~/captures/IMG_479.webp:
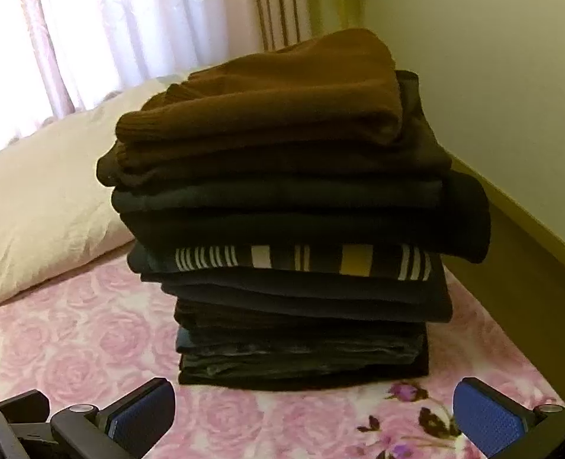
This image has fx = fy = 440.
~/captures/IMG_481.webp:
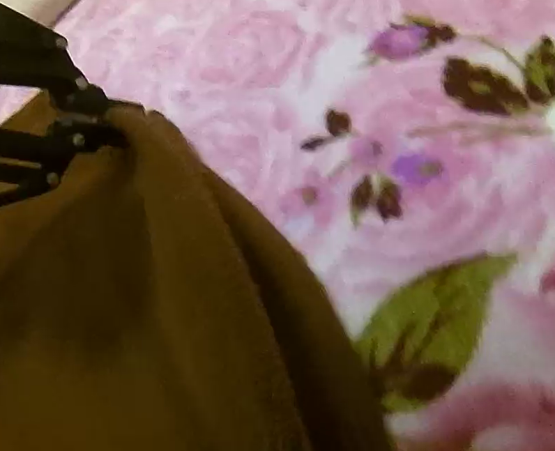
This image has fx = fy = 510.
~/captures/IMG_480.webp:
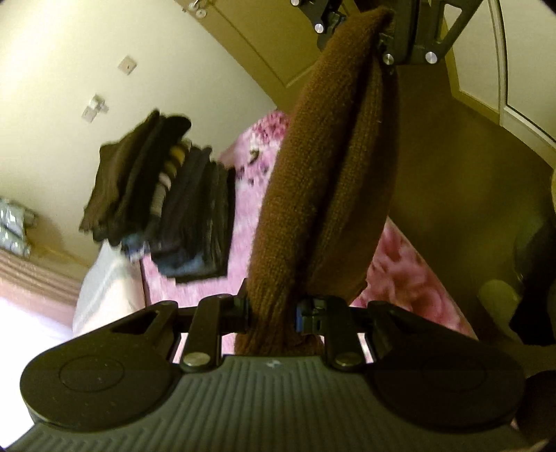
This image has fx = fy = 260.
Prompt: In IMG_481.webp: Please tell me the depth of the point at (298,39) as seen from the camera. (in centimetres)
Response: ~32.4 centimetres

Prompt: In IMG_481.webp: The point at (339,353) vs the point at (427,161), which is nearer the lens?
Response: The point at (339,353)

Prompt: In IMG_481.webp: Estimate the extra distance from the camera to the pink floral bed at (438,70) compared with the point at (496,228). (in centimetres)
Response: ~5.5 centimetres

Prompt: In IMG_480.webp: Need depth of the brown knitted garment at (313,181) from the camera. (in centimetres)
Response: ~9.5 centimetres

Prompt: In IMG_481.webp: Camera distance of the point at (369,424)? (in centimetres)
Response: ~15.6 centimetres

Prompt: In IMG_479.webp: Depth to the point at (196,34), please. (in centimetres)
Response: ~192.4 centimetres

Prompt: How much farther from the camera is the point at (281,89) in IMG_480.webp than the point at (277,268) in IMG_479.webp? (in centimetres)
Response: 117.6 centimetres

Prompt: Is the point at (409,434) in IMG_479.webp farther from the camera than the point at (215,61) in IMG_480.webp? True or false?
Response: False

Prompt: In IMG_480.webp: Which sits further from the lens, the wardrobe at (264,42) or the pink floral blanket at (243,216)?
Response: The wardrobe

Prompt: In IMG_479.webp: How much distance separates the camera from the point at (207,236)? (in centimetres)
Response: ~47.8 centimetres

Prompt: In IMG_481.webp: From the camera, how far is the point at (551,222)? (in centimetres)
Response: ~18.3 centimetres

